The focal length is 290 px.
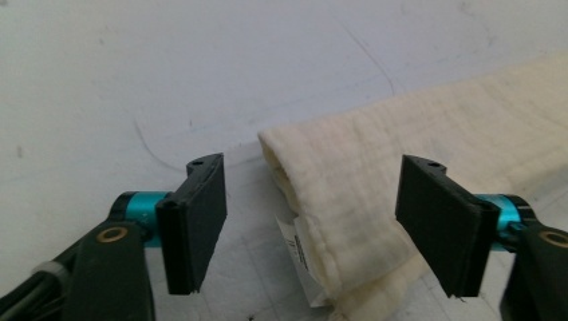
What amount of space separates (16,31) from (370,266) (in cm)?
19.7

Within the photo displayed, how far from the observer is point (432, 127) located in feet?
0.46

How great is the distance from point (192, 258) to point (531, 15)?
36.2 cm

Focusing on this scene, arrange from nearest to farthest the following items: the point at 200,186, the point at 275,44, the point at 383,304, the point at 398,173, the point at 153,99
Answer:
1. the point at 200,186
2. the point at 383,304
3. the point at 398,173
4. the point at 153,99
5. the point at 275,44

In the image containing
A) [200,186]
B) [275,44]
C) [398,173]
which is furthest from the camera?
[275,44]

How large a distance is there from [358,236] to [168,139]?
0.294 feet

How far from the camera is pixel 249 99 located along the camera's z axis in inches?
5.91

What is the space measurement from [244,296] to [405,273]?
6.0 centimetres

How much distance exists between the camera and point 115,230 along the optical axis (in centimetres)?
6.3

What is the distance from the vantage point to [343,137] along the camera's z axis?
0.407ft

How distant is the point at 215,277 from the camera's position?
0.10m

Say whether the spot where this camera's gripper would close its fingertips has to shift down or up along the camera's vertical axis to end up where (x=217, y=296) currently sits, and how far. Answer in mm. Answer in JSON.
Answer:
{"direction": "down", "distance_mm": 39}

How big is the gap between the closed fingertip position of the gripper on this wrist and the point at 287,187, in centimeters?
1.1

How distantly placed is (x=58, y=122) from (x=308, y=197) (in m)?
0.11

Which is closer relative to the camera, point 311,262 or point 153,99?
point 311,262

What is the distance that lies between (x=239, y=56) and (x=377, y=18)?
0.12 m

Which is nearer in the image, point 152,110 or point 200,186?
point 200,186

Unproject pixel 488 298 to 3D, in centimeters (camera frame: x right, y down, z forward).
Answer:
(8.3, 5.6, 11.7)

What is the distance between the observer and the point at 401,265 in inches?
4.27

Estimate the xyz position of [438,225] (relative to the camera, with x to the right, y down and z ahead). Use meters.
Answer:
(0.040, 0.017, 0.075)

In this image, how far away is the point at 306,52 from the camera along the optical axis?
17.9 cm

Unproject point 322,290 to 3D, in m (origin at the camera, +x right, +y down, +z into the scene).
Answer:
(0.012, 0.041, 0.092)

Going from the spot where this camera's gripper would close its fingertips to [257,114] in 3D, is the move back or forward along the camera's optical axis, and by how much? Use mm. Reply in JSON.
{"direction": "forward", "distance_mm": 33}

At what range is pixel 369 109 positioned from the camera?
0.14 metres

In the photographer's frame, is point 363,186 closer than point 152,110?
Yes

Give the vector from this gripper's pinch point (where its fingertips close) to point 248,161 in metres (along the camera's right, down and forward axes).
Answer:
(-0.026, -0.007, 0.017)

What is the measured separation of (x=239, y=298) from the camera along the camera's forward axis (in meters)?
0.10
